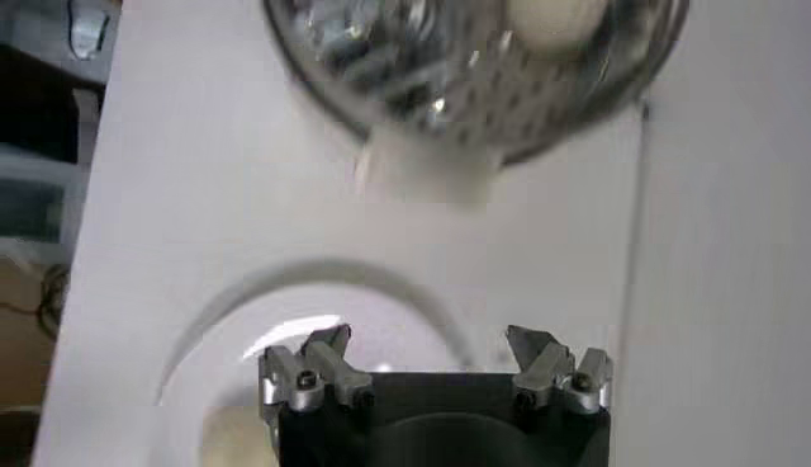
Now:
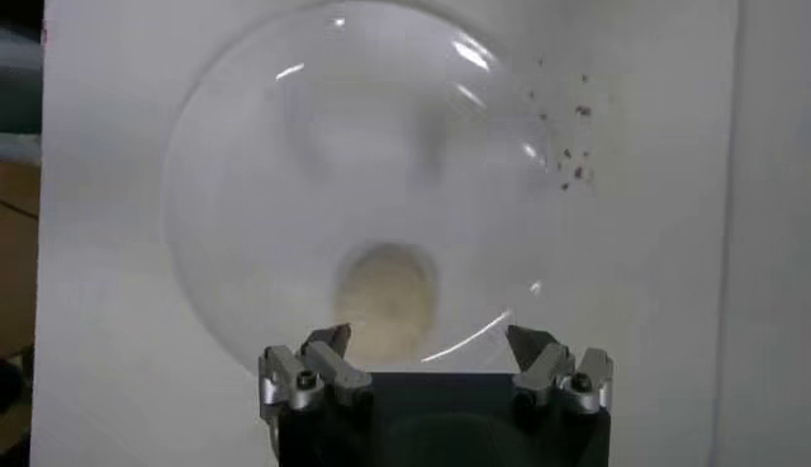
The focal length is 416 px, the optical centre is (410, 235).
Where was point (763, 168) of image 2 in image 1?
[645, 393]
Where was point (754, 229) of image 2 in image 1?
[637, 440]
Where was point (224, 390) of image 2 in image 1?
out of view
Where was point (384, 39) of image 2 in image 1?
[354, 288]
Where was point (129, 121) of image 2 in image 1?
[138, 344]
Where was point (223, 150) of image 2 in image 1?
[214, 374]
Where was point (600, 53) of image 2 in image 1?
[525, 296]
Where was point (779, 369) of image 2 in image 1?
out of view
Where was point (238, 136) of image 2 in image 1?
[228, 362]
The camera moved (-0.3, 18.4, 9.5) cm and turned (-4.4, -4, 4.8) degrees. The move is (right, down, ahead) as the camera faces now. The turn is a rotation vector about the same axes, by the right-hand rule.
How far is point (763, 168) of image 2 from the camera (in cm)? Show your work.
Match in image 1: (645, 393)
Lens distortion: small
Corrected for the turn = (645, 393) rotated by (4.4, 4, -4.8) degrees = (690, 342)
Parallax in y = 342 - 168 = 174 px
Pixels from centre = 342 - 235 = 107 px
Depth = (focal length * move down - pixels from centre * move ahead) / parallax = (416 * 18.4 - 107 * 9.5) / 174 = (7654.4 - 1016.5) / 174 = 6637.9 / 174 = 38.1 cm
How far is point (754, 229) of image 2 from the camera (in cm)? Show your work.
Match in image 1: (637, 440)
Lens distortion: small
Corrected for the turn = (637, 440) rotated by (4.4, 4, -4.8) degrees = (683, 389)
Parallax in y = 389 - 229 = 160 px
Pixels from centre = 389 - 235 = 154 px
Depth = (focal length * move down - pixels from centre * move ahead) / parallax = (416 * 18.4 - 154 * 9.5) / 160 = (7654.4 - 1463) / 160 = 6191.4 / 160 = 38.7 cm
